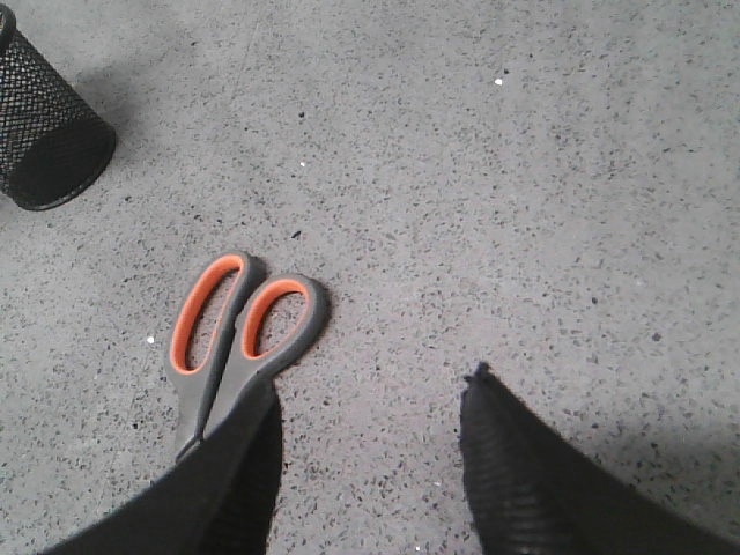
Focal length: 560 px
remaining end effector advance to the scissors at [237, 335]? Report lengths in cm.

Roughly 14.7 cm

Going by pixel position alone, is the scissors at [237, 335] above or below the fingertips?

Above

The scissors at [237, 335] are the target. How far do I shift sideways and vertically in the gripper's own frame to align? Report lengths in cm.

Left 6.5 cm and down 5.7 cm

